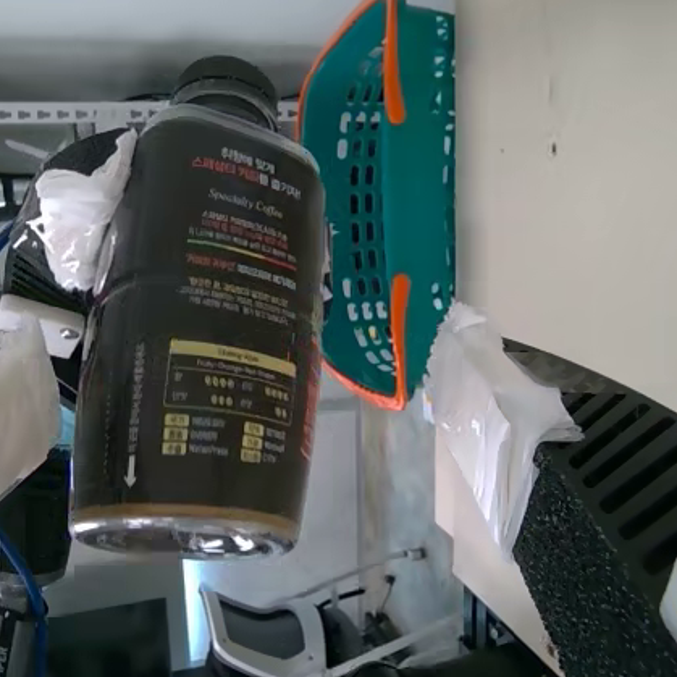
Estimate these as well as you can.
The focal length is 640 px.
Operator: Could a parallel gripper set to 0.1 m close around the bottle? True or false?
Robot: True.
